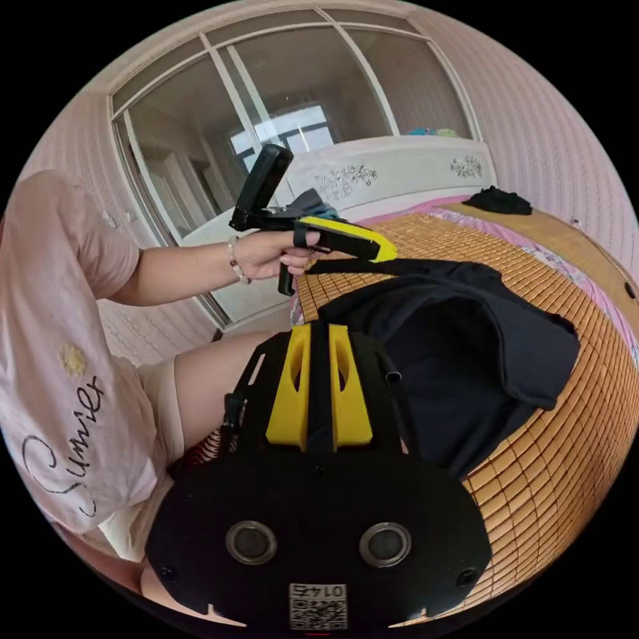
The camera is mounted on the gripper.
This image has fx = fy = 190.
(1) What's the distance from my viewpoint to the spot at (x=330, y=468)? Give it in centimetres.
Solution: approx. 4.5 cm
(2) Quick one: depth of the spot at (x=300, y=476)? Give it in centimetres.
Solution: approx. 4.3 cm
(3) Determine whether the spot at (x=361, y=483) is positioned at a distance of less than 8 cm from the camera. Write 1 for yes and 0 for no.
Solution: 1
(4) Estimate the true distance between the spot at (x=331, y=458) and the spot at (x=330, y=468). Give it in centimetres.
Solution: approx. 0.3 cm
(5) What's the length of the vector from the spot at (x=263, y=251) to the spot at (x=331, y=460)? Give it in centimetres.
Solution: approx. 23.7 cm
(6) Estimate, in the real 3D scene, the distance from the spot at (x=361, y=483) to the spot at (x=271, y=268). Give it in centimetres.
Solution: approx. 26.5 cm
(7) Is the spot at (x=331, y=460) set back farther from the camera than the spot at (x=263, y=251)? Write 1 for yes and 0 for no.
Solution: 0
